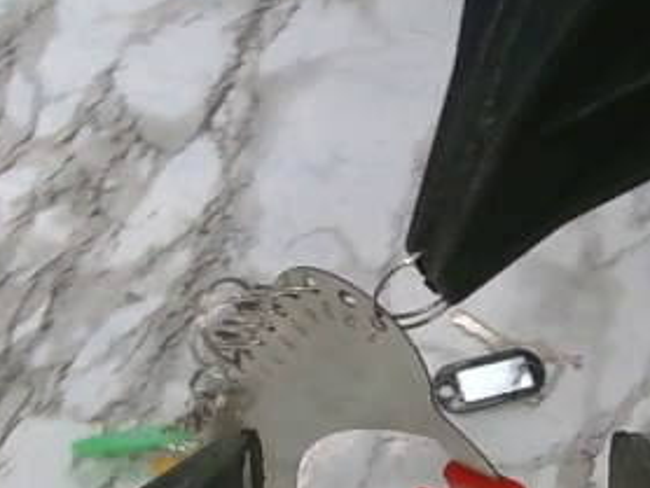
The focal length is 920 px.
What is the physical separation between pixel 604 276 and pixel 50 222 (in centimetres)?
23.8

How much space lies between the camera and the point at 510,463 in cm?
35.3

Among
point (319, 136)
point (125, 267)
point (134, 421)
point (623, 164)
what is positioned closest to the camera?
point (623, 164)

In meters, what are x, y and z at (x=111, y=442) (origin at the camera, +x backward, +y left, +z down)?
(-0.347, 0.078, 0.074)

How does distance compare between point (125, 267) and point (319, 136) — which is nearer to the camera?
point (125, 267)

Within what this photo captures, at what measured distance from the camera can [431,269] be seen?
6.93 inches

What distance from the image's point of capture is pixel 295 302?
0.610 ft

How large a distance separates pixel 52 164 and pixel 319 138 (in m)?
0.114

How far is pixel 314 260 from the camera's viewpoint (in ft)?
1.302

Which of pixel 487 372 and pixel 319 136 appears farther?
pixel 319 136

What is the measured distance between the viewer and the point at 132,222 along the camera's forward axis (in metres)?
0.399

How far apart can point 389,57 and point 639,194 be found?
5.52 inches

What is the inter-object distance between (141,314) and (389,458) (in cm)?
11.4

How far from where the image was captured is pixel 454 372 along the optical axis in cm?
37.1

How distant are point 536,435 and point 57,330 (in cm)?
19.2

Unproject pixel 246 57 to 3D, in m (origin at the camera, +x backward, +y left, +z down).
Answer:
(-0.454, 0.035, -0.087)

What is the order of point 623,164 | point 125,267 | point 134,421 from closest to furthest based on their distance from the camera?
1. point 623,164
2. point 134,421
3. point 125,267

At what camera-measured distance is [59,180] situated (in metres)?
0.407

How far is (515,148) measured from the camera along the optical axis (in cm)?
16.2

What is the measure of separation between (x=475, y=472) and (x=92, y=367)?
0.204 metres

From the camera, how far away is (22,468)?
1.114ft

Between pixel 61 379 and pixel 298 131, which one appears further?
pixel 298 131

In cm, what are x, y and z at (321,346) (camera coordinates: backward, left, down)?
(-19.0, 0.0, 2.1)
